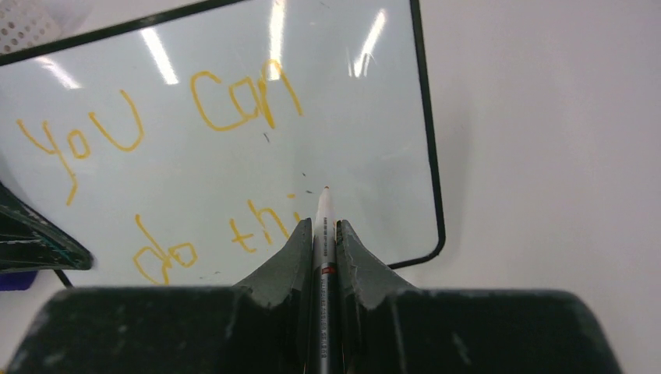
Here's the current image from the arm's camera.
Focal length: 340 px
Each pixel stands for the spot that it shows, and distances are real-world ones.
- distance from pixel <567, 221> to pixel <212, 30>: 32.6 cm
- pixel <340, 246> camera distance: 11.7 cm
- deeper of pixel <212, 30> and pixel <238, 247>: pixel <238, 247>
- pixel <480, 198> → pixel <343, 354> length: 28.4 cm
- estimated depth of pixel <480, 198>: 32.4 cm
